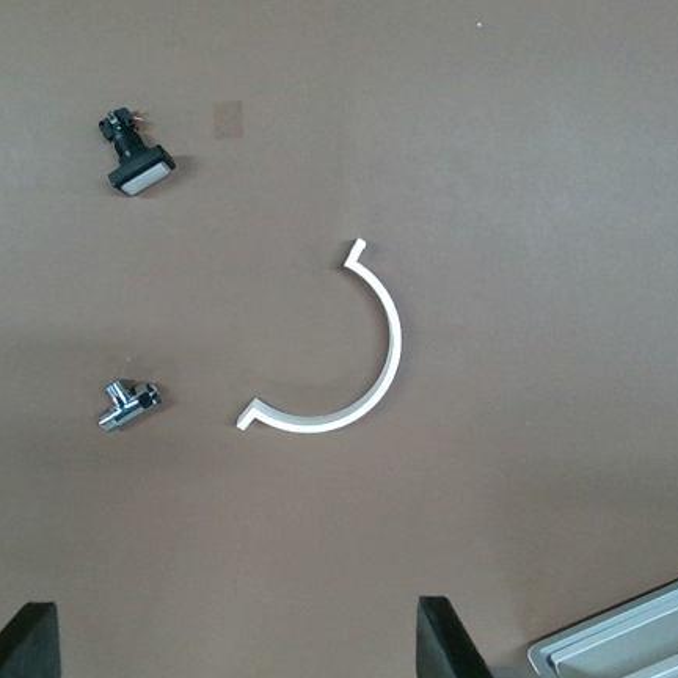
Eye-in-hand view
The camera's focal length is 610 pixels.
gripper pushed 70 cm where it points... still short of the white curved strip? Answer yes or no. No
In this wrist-cam shot, is the white curved strip on the left or the right side of the fingers? Right
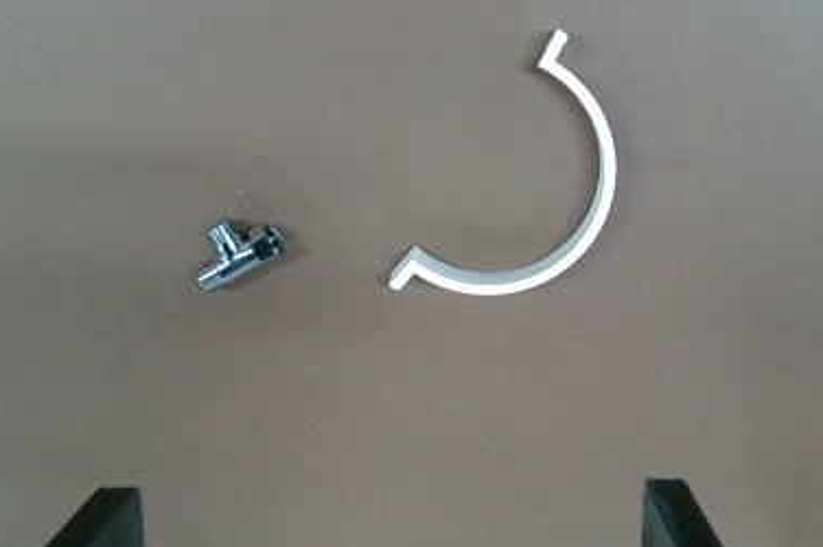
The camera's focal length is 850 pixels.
gripper pushed 57 cm where it points... still short of the white curved strip? Answer yes or no. No
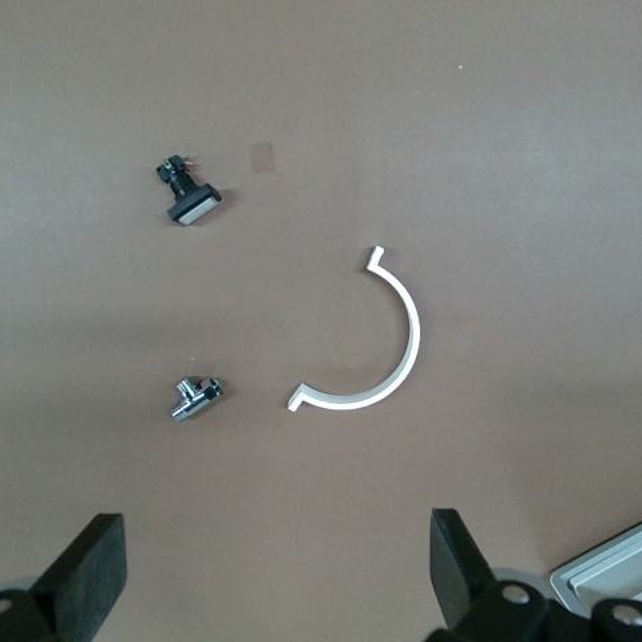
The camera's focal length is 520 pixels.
gripper pushed 19 cm where it points... still short of the white curved strip? Answer yes or no. Yes
